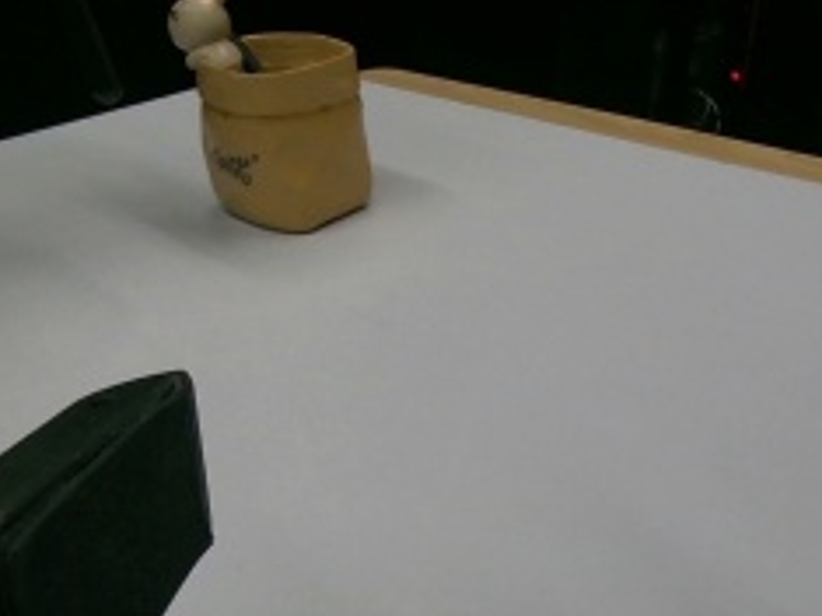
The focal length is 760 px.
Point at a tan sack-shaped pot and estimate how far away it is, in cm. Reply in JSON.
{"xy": [281, 113], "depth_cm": 33.6}
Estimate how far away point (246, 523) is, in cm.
21.3
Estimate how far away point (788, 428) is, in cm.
24.1
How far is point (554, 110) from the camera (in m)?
0.59
